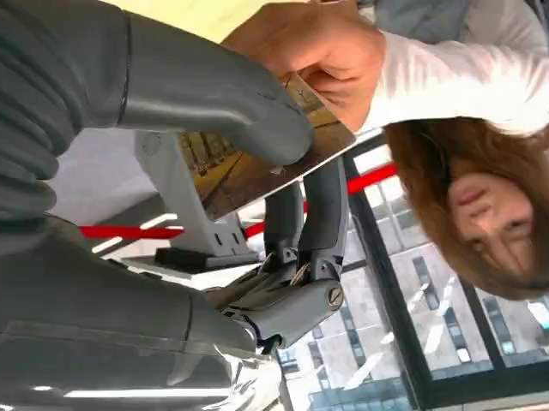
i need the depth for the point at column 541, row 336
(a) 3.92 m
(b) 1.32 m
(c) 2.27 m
(c)
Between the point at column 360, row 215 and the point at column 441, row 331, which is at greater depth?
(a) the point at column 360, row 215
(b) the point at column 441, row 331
(a)
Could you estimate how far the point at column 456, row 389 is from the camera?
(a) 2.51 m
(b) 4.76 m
(a)
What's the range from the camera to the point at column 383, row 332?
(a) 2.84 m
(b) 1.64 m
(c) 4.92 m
(a)
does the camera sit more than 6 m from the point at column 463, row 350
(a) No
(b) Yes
(a)
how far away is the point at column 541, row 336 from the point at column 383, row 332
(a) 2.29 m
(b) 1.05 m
(b)
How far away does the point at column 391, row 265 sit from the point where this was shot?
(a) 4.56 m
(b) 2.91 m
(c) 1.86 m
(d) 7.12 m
(b)
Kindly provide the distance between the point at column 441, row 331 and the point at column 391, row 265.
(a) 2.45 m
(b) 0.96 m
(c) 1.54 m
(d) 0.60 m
(d)
